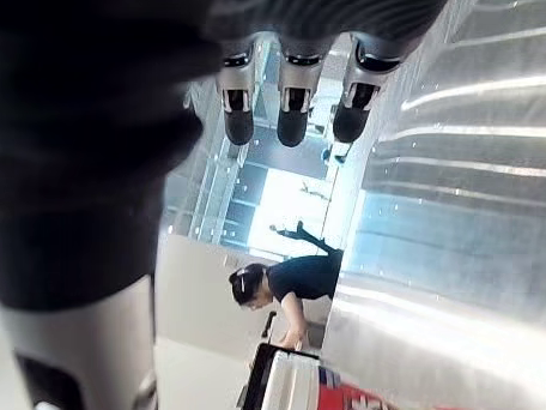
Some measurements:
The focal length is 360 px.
Is pixel <519, 270> or is pixel <517, 73> the farther one from the camera? Answer: pixel <517, 73>
what is distance between pixel <101, 326> and pixel <517, 73> Answer: approximately 26.7 cm
Let me know the depth of pixel <200, 16>. Answer: approximately 5.4 cm
